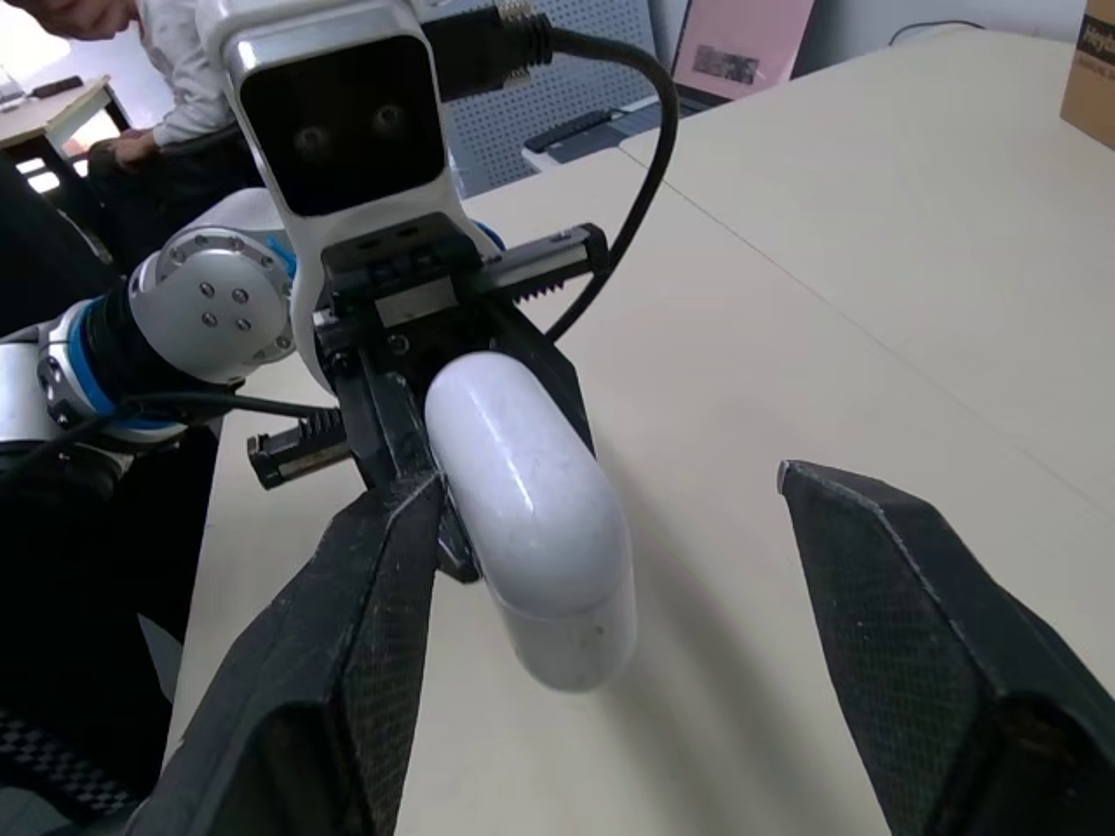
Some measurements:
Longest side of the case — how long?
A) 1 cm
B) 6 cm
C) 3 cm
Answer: B)
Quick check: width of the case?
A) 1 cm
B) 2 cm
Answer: B)
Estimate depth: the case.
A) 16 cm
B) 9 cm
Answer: B)
